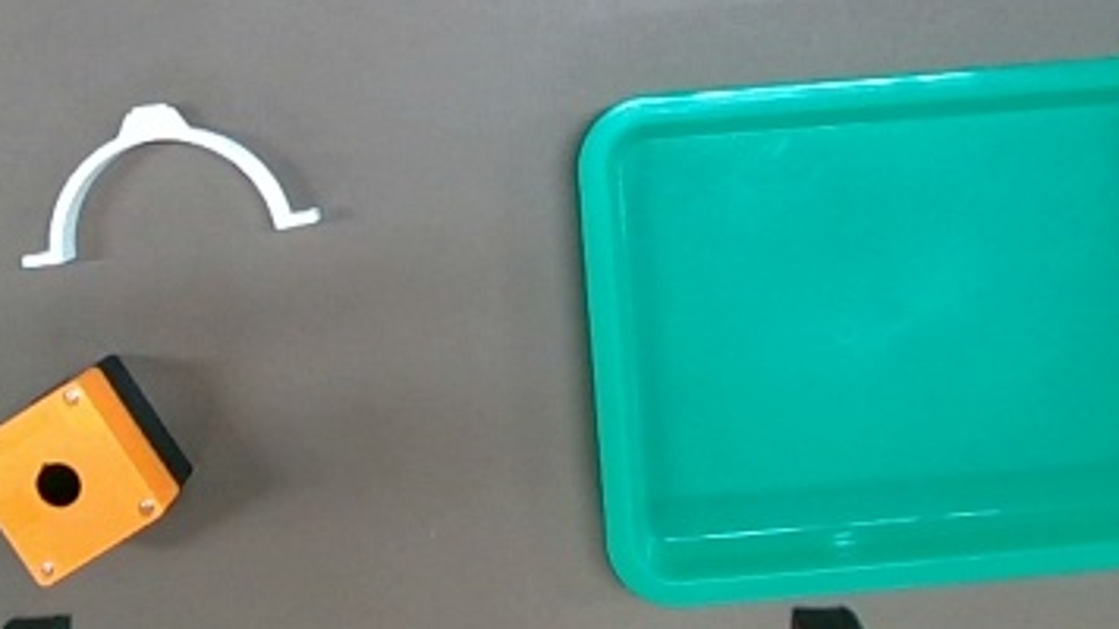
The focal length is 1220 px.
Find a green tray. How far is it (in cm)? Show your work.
Position in the image: (916, 319)
Endpoints: (899, 75), (941, 583)
Apparent span = √((941 − 899)² + (583 − 75)²) = 510 px
Real span ≈ 26.2 cm
Depth = focal length × real span ÷ apparent span = 1220 × 26.2 ÷ 510 = 62.7 cm
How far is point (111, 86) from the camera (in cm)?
62.5
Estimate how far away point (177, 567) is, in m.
0.65
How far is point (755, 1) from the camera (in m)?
0.62
